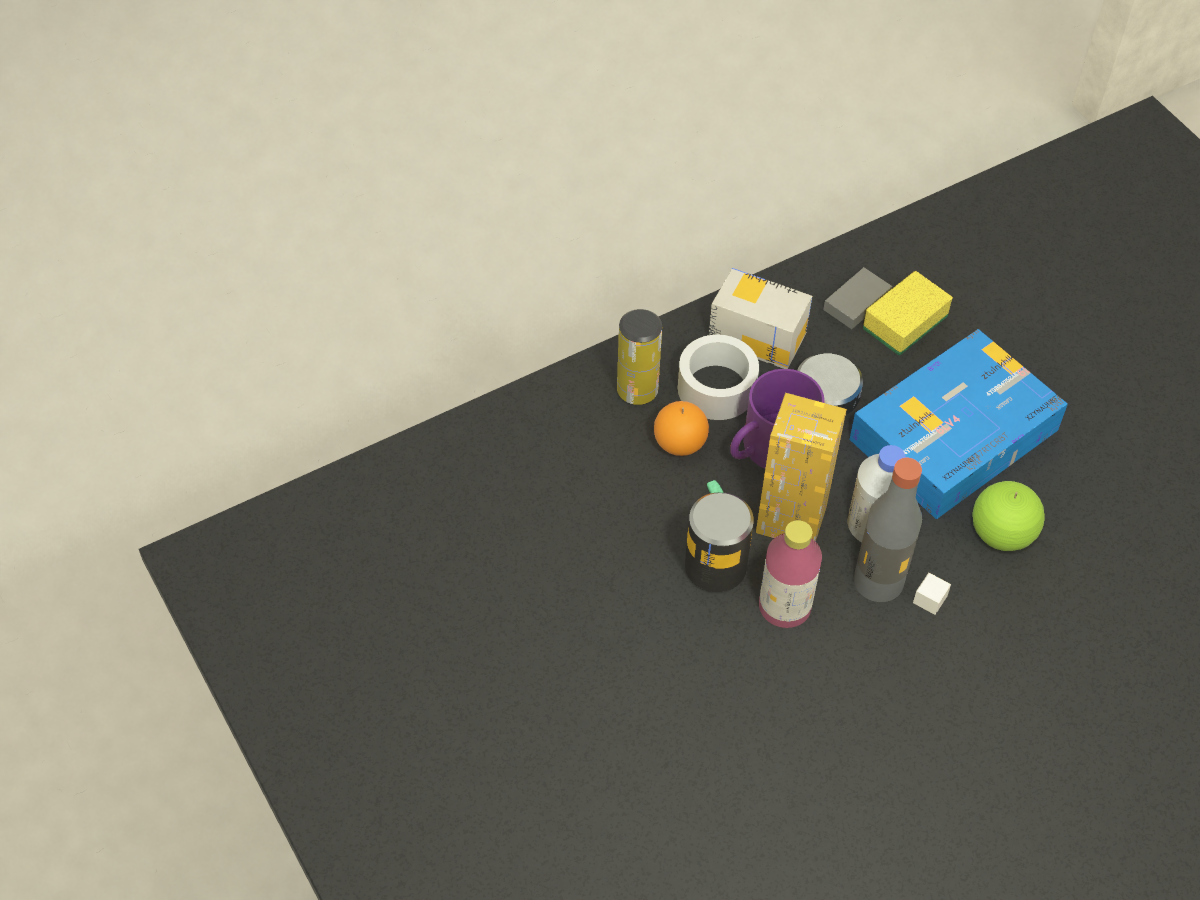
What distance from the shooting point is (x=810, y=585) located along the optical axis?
80.69 inches

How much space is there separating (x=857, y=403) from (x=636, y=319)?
0.313 meters

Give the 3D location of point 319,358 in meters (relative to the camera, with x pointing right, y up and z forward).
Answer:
(-0.525, 0.171, 3.376)

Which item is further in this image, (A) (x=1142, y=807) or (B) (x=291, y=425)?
(B) (x=291, y=425)

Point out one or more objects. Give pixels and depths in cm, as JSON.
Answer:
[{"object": "box", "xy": [761, 316], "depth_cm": 229.2}]

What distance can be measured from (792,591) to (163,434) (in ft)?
5.234

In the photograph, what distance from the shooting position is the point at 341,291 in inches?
136.76

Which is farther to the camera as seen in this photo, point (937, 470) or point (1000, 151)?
point (1000, 151)

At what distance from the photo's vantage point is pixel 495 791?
1.987 m

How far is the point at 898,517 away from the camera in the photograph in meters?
2.007

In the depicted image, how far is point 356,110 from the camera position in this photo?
3765mm

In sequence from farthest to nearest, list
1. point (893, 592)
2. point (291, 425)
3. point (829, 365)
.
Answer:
1. point (291, 425)
2. point (829, 365)
3. point (893, 592)

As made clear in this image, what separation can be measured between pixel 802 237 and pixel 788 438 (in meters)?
1.612

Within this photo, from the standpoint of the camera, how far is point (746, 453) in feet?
7.309

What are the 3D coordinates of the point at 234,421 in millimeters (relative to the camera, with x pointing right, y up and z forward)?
(-666, 52, 3288)

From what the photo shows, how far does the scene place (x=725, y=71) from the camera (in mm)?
3850

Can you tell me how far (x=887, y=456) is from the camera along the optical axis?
2.086 metres

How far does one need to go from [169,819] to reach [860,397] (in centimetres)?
130.6
